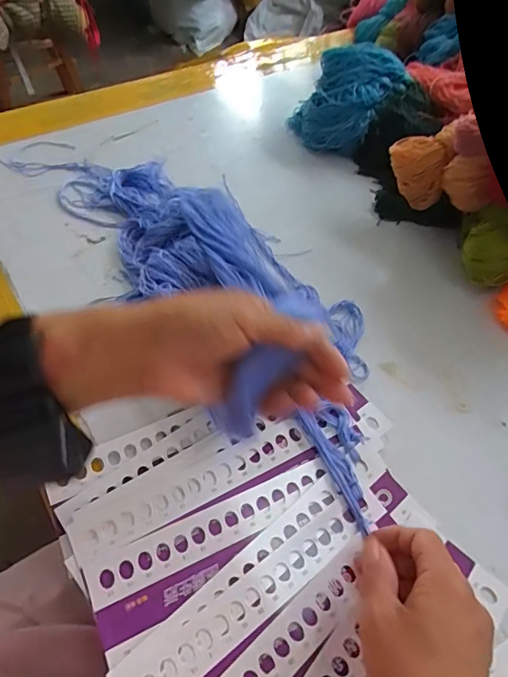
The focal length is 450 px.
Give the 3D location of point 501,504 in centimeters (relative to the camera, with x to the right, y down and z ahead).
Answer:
(20.4, 13.7, 37.2)

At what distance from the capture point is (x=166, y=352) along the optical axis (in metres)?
0.270

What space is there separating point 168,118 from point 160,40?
1817 millimetres

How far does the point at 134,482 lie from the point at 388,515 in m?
0.202

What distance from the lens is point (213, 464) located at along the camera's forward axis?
0.363 m

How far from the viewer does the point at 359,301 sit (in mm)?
482

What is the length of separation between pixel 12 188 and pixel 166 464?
0.417 m

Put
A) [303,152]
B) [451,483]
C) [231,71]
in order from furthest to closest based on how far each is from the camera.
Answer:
[231,71], [303,152], [451,483]

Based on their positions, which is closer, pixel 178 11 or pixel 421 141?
pixel 421 141

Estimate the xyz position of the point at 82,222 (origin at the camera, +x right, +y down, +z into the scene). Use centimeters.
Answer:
(-20.1, -13.6, 53.0)

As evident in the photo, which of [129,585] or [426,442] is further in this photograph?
[426,442]

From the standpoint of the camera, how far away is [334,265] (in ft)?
1.672

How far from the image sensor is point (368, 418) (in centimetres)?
40.4

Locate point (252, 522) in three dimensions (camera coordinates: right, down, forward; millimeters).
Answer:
(-1, 140, 343)

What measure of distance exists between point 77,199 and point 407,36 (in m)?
0.601

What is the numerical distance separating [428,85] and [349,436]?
1.653 feet

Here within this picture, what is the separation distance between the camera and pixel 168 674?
0.286m

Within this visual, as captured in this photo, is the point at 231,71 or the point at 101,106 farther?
the point at 231,71

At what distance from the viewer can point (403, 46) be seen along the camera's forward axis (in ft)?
2.449

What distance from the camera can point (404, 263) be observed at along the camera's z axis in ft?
1.702

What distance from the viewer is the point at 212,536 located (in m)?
0.335

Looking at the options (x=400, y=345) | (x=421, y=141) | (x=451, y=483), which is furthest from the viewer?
(x=421, y=141)

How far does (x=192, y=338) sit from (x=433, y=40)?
0.674m
